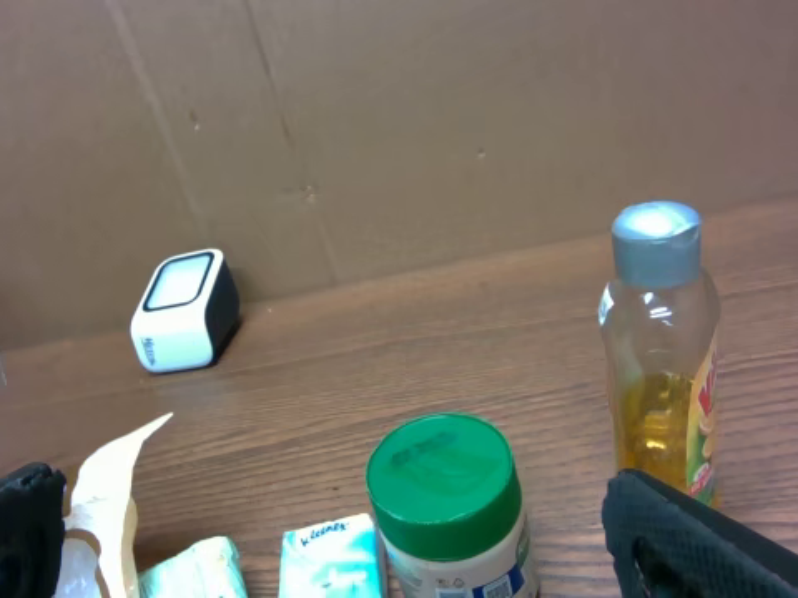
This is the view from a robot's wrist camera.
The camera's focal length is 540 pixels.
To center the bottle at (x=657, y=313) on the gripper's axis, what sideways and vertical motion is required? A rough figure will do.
In gripper coordinates, pointing the fingers straight at the bottle at (x=657, y=313) calls for a shift of 12 cm right and 2 cm down.

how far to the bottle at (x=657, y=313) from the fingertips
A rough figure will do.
The fingertips are 17 cm from the bottle at (x=657, y=313).

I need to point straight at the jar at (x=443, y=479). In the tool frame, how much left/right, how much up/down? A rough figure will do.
The alignment correction needed for the jar at (x=443, y=479) in the gripper's own frame is 4 cm right and 9 cm down.

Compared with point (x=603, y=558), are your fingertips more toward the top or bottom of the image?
The fingertips are closer to the top edge than point (x=603, y=558).

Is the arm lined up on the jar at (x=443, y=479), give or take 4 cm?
no

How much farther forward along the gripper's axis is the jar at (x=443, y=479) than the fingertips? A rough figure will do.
About 10 cm along the axis.

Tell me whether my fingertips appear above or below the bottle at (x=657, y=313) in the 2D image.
In the 2D image, the fingertips are below the bottle at (x=657, y=313).

